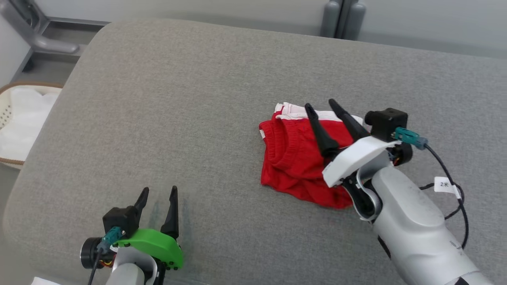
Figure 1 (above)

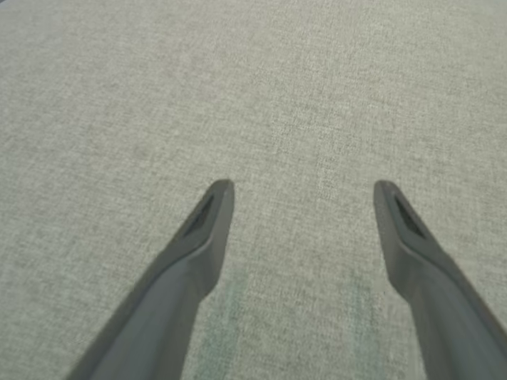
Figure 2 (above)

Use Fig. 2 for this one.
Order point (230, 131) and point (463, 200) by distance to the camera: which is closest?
point (463, 200)
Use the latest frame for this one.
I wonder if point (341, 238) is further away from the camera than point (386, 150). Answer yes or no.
no
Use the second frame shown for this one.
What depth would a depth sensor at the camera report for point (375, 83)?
19.5 cm
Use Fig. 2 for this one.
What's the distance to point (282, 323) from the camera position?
12.9 cm
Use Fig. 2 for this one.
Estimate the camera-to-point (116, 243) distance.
14.8 cm
